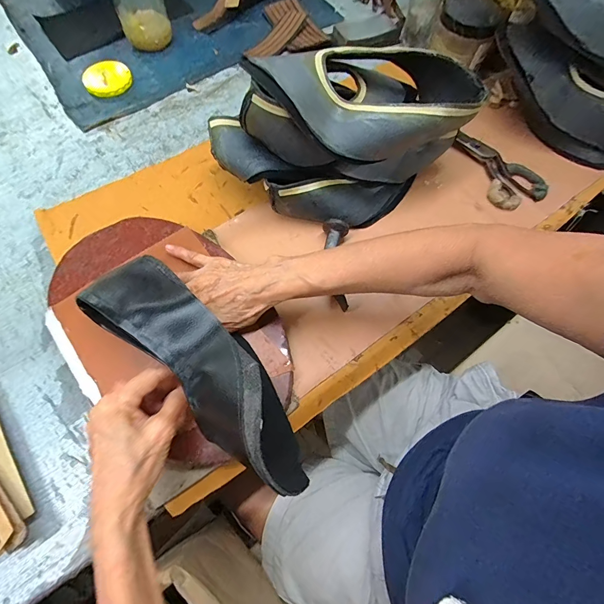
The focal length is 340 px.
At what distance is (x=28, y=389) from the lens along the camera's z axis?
14.21 inches

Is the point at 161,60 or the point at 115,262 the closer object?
the point at 115,262

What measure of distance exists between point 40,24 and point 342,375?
2.534ft

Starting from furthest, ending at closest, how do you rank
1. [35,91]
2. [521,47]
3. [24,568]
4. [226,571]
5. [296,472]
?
[35,91]
[521,47]
[226,571]
[24,568]
[296,472]

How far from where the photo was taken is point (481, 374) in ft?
1.496

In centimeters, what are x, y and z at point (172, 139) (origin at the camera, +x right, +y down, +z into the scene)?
(-19.2, -24.1, 50.8)

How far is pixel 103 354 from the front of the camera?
0.350m

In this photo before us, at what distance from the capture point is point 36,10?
23.86 inches

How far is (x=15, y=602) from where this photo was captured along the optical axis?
29.3cm

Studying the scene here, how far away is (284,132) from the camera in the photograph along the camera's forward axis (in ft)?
1.216

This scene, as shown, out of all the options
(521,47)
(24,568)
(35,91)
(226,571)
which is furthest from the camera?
(35,91)

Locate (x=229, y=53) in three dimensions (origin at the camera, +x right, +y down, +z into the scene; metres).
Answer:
(-0.124, -0.424, 0.586)

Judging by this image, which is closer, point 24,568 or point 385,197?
point 24,568

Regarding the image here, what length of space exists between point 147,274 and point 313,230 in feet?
0.689

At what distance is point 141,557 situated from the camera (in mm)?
235

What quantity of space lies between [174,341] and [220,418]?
3.10 inches

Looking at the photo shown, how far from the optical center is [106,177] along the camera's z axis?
0.478 metres

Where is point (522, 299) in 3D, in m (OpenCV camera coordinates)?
(0.153, -0.002, 0.237)

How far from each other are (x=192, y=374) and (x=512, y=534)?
0.772 ft

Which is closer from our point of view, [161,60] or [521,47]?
[521,47]

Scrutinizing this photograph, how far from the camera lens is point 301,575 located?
0.437 m

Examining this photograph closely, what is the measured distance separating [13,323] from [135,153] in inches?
10.85

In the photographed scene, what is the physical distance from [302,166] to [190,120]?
23.5 centimetres
